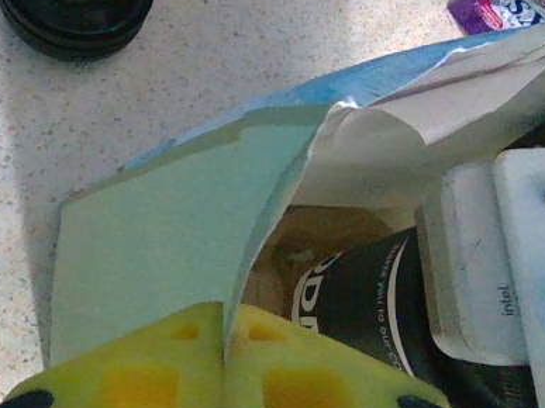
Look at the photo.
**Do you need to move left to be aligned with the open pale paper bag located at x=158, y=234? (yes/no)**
Yes.

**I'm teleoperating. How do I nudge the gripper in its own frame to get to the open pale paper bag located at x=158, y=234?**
Left 2.1 cm / down 3.7 cm / forward 7.6 cm.

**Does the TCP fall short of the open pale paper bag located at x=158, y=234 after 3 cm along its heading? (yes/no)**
Yes.

